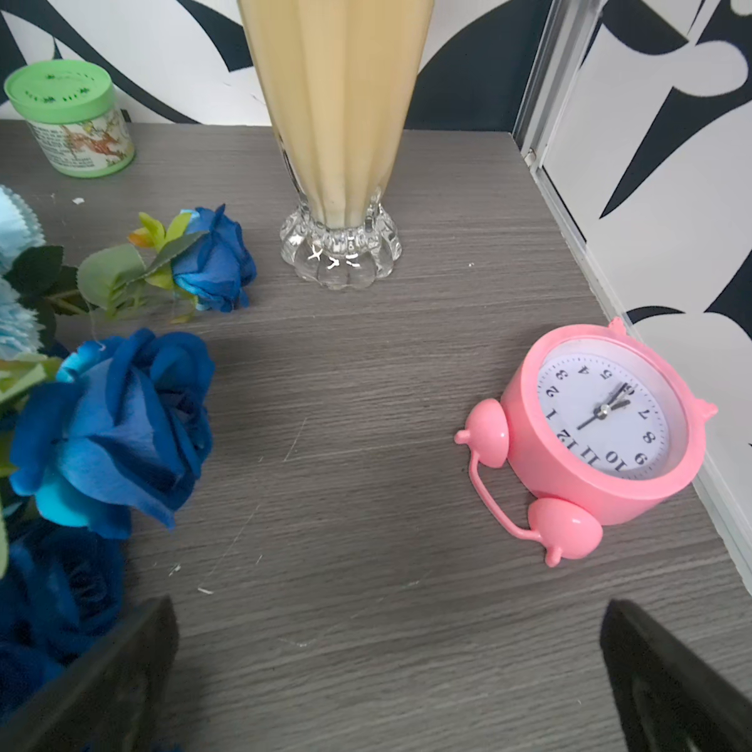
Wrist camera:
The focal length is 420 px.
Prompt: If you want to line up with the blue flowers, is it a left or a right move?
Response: left

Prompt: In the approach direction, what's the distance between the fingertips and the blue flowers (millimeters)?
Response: 61 millimetres

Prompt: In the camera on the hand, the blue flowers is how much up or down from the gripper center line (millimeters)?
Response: up by 10 millimetres

